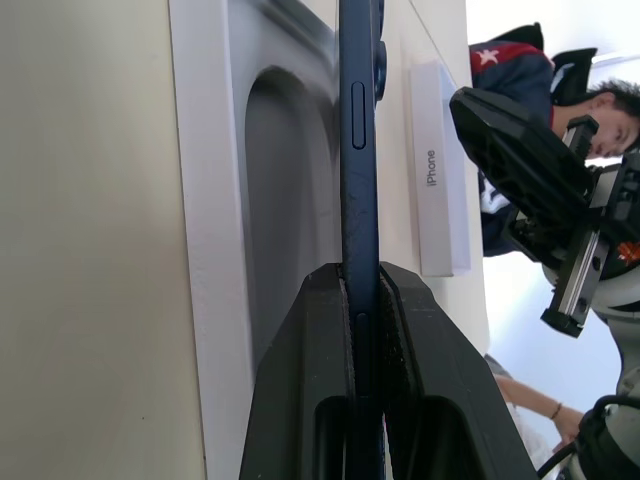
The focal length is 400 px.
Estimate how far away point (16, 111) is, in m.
0.073
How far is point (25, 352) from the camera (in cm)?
7.3
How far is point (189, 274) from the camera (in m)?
0.104
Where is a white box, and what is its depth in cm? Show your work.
Pixel: (438, 152)
Edges: (434, 60), (447, 275)
Apparent span = √((447 - 434)² + (275 - 60)²) = 215 px
Physical span ≈ 17.3 cm
Depth = focal length × physical span / apparent span = 400 × 17.3 / 215 = 32.2 cm
